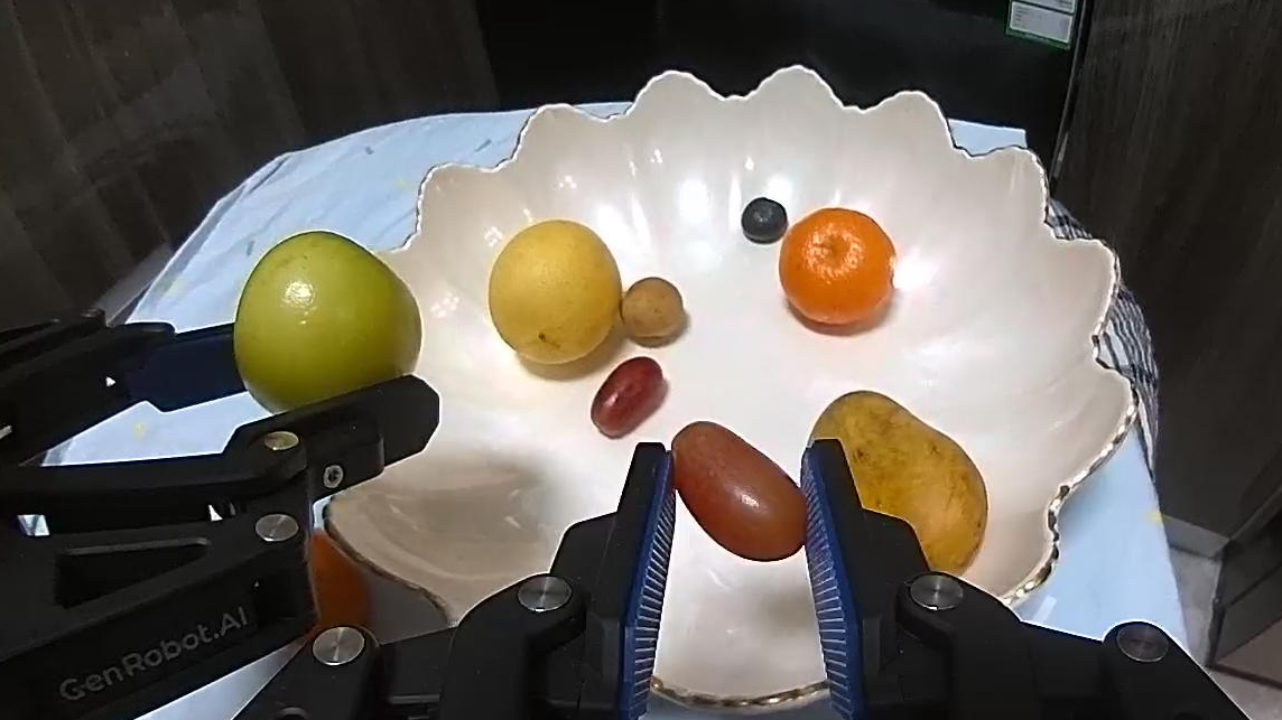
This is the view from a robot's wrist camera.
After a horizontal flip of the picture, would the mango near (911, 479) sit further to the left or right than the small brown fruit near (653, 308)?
left
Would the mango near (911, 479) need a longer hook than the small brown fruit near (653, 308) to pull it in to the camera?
no
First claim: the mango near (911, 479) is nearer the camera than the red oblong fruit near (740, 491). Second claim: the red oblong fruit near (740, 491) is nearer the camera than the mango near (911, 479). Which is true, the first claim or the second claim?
the second claim
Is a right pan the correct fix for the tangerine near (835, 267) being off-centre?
yes
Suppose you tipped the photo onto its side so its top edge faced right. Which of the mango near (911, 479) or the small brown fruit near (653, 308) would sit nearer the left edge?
the mango
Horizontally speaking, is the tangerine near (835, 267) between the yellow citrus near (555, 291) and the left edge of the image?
no
